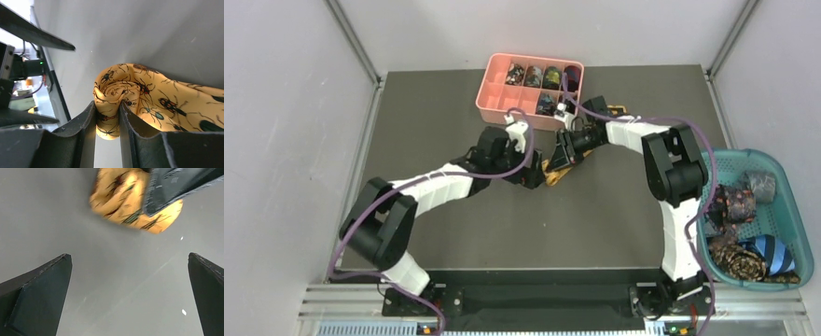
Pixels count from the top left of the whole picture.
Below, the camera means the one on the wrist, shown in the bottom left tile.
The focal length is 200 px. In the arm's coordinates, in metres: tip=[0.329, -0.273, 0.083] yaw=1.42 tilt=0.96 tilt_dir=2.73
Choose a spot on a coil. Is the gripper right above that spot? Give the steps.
Coil: pixel (120, 196)
Where the gripper would land: (107, 253)
Gap right in the image: about -0.001 m
Gap up in the image: about 0.050 m
Image right, in the arm's axes = (cos(yaw), sin(yaw)) = (cos(1.42), sin(1.42)) = (0.150, 0.989)
Image up, in the arm's axes = (-sin(yaw), cos(yaw)) = (-0.989, 0.150)
Move = gap right * image right + gap up * image up = -0.001 * (0.150, 0.989) + 0.050 * (-0.989, 0.150) = (-0.050, 0.007) m
New position = tip + move = (0.329, -0.273) + (-0.050, 0.007) = (0.279, -0.266) m
Length of the move = sqrt((-0.050)^2 + 0.007^2) = 0.050 m
Lined up (within 0.02 m)? 0.050 >= 0.02, so no
